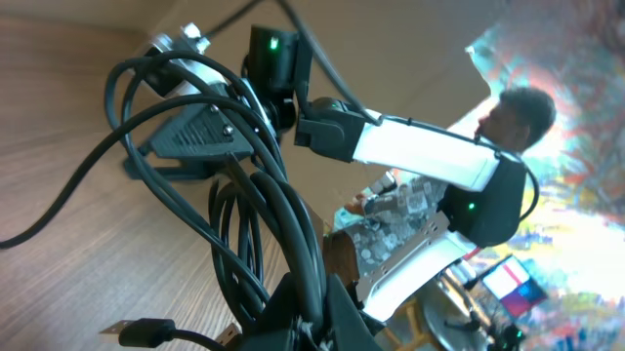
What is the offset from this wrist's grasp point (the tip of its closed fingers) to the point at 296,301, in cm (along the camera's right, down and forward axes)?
(-0.3, -0.5, -2.2)

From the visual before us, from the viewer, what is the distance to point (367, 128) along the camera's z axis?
36.3 cm

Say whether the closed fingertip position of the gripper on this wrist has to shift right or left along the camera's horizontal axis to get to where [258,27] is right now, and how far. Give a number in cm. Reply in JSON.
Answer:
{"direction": "left", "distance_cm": 5.5}

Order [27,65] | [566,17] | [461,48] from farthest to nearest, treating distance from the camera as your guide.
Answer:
[566,17] → [461,48] → [27,65]

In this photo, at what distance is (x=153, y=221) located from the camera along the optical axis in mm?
486

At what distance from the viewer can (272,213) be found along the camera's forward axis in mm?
90

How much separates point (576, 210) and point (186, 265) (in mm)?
3044

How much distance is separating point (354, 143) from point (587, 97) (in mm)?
2725

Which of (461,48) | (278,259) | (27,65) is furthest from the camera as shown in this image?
(461,48)

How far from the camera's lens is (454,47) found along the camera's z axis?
33.84 inches

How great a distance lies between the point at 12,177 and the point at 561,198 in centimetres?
313.1

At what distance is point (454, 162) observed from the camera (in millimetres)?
384

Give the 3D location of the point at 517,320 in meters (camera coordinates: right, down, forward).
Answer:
(1.827, 1.292, 2.806)

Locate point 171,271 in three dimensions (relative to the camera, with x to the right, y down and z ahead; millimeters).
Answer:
(-205, 137, 454)

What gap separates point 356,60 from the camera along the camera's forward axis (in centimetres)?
88.3

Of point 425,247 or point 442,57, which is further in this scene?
point 442,57

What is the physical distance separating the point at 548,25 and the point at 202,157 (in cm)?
274.2

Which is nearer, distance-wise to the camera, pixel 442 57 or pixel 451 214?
pixel 451 214

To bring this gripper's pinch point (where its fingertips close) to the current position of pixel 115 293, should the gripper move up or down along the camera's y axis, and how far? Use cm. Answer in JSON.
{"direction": "down", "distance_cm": 10.6}

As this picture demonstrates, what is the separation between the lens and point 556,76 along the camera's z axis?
222.2 cm

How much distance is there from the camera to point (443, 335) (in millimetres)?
1570

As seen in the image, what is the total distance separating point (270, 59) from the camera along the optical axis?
32.3 centimetres

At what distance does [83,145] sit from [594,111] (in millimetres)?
2995

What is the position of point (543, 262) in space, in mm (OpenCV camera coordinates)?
(1950, 733, 2652)

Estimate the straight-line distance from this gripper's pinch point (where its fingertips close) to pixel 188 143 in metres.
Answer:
0.174

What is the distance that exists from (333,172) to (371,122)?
26.09 inches

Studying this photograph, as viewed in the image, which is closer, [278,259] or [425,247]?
[425,247]
